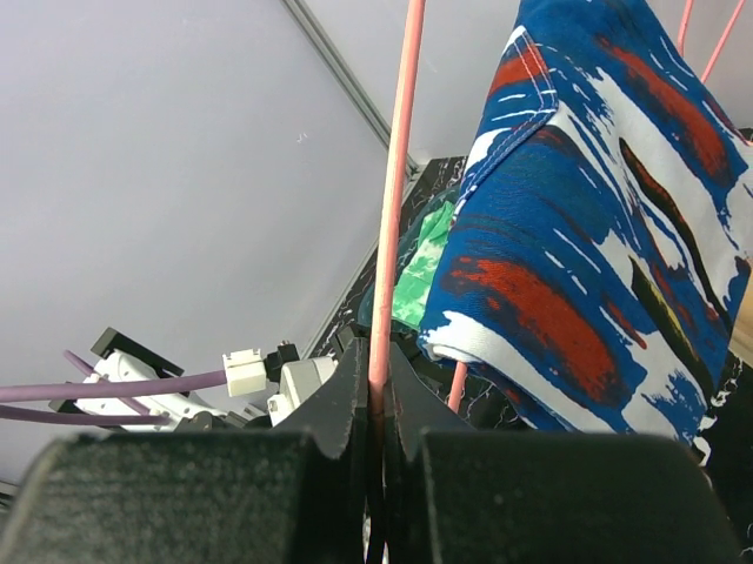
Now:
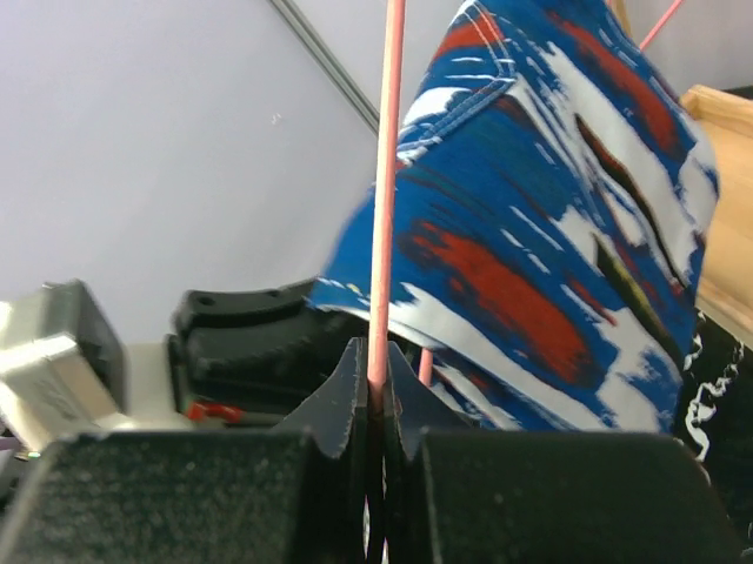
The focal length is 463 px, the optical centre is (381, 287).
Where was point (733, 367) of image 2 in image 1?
[733, 381]
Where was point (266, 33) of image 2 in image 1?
[297, 59]
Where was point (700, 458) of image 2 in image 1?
[702, 464]
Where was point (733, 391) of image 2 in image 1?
[733, 402]
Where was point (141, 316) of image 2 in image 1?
[165, 319]
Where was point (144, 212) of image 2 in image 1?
[175, 219]
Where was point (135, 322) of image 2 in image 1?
[159, 324]
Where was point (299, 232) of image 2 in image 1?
[317, 246]
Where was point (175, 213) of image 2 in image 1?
[204, 222]
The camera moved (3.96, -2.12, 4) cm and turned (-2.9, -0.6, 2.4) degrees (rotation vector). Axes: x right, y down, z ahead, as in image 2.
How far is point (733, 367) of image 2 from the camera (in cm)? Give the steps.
Match in image 1: (733, 381)
Lens distortion: small
Corrected for the turn = (733, 381) rotated by (2.9, 0.6, -2.4) degrees = (741, 343)
Shift in y = 343 - 367 = -24 px
Pixels from centre = 343 - 287 = 56 px
Depth = (focal length × move down - pixels from centre × move ahead) / shift = (463 × (-2.12) - 56 × 4) / (-24) = (-981.56 - 224) / (-24) = -1205.56 / (-24) = 50.2 cm
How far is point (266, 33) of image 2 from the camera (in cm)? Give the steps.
Match in image 1: (297, 59)
Lens distortion: small
Corrected for the turn = (297, 59) rotated by (2.9, 0.6, -2.4) degrees = (290, 33)
Shift in x = 290 - 266 = 24 px
Pixels from centre = 290 - 381 = -91 px
Depth = (focal length × move right - pixels from centre × move ahead) / shift = (463 × 3.96 - (-91) × 4) / 24 = (1833.48 - (-364)) / 24 = 2197.48 / 24 = 91.6 cm
